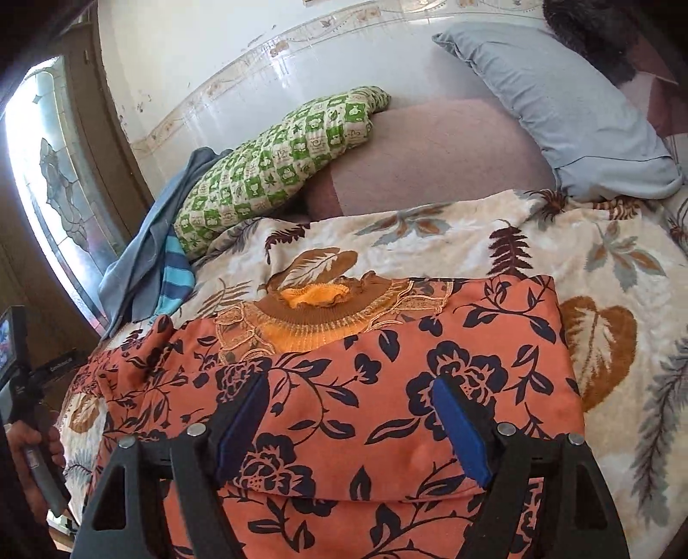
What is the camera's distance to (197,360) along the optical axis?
0.289m

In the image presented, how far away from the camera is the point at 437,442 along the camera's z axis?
0.150 m

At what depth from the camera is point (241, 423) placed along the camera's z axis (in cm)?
8.0

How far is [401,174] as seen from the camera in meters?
0.458

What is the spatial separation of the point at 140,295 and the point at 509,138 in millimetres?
854

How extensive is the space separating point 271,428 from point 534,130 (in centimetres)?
55.9

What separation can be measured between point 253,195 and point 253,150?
0.115m

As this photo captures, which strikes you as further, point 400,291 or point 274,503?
point 400,291

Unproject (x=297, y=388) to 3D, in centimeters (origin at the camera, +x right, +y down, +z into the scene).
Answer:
(-4.2, 6.9, 20.3)

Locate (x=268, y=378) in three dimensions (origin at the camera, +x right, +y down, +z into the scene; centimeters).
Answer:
(-7.2, 6.7, 22.3)

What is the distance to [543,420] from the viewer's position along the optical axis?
0.416ft

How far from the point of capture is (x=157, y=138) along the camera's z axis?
0.786 m

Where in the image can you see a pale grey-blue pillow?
[572, 121]

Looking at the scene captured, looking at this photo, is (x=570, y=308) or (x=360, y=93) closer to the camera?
(x=570, y=308)

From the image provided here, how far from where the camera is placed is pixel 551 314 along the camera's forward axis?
0.169 meters

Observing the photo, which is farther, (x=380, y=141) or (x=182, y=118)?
(x=182, y=118)

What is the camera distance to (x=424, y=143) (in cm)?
42.3

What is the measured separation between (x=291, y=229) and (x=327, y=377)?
364 mm
